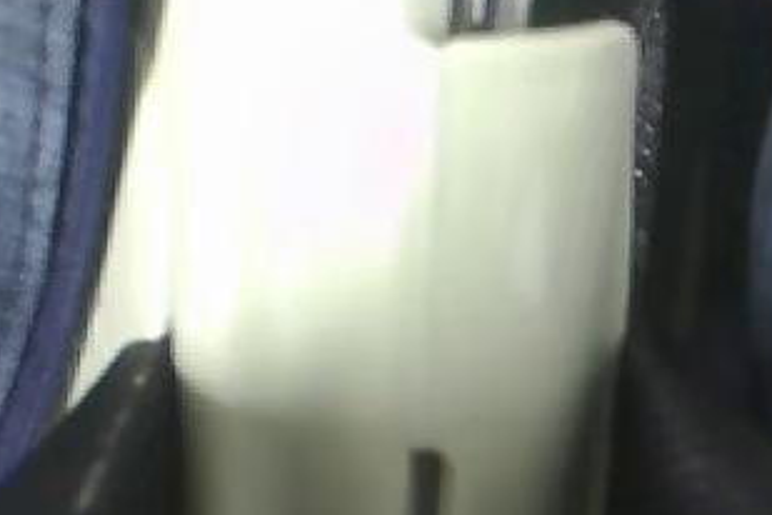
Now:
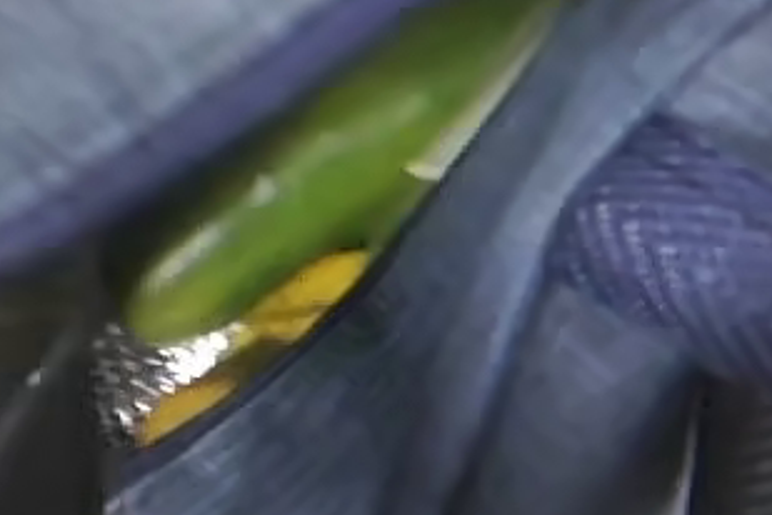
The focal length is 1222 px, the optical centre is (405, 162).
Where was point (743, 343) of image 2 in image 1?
moved
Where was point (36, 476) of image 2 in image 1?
on the gripper
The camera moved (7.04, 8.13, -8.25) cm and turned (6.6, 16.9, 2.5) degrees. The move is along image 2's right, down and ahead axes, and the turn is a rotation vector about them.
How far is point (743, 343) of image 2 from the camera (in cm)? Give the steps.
Same point in image 1: it moved, so can't triangulate
Depth: about 10.0 cm
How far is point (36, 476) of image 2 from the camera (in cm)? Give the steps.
Same point in image 1: it moves with the camera, so can't triangulate
Depth: about 10.0 cm
